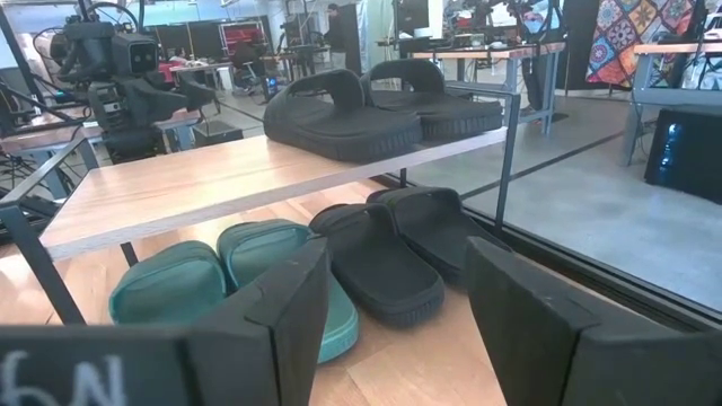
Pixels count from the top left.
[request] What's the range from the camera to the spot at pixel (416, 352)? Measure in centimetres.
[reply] About 30.7 centimetres.
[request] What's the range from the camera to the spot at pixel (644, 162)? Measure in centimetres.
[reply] About 279.0 centimetres.
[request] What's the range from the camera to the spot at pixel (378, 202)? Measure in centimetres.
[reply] About 45.7 centimetres.
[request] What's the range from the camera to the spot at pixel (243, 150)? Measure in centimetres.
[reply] About 39.6 centimetres.
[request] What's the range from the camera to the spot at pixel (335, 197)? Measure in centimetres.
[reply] About 61.6 centimetres.
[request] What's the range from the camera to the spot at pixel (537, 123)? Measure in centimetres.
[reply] About 371.1 centimetres.
